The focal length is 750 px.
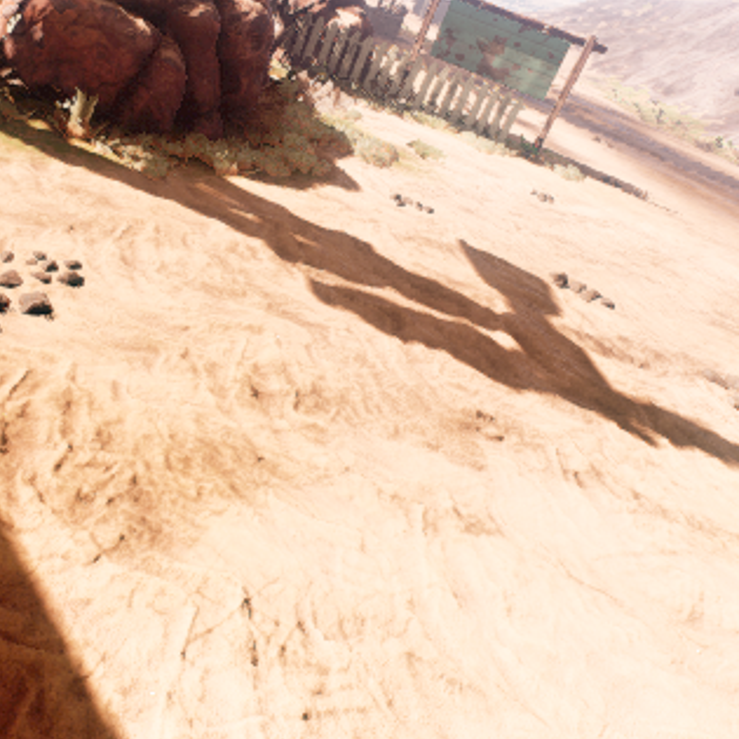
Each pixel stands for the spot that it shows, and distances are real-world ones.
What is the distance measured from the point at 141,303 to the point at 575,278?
548 centimetres

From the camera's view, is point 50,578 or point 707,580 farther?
point 707,580

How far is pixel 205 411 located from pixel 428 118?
428 inches

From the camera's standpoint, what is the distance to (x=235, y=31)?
7201 mm

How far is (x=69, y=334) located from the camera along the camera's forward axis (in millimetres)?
3719

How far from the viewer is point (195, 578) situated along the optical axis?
2.88m

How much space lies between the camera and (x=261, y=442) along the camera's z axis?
372cm

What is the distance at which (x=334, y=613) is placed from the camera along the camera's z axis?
306cm

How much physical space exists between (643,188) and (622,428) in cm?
1193

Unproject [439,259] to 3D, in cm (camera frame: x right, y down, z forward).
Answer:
(62, -107, 717)

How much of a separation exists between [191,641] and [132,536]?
0.48 meters

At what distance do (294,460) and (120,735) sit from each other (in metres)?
1.59

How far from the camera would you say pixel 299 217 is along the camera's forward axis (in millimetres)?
6667

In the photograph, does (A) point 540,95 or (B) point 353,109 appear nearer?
(B) point 353,109

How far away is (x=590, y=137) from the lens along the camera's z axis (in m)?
21.5

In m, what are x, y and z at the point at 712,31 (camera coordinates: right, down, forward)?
(24.15, -24.45, 54.94)

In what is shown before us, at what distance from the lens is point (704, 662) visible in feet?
12.6

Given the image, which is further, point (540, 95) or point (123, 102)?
point (540, 95)

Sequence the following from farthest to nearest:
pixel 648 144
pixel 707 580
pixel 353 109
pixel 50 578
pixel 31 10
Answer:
pixel 648 144 > pixel 353 109 > pixel 31 10 > pixel 707 580 > pixel 50 578

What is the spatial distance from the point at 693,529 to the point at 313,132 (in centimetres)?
631

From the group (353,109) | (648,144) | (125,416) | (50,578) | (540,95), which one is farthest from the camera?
(648,144)

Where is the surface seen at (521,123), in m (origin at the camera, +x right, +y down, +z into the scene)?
(3.62, -6.06, 18.30)

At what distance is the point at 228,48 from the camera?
724cm
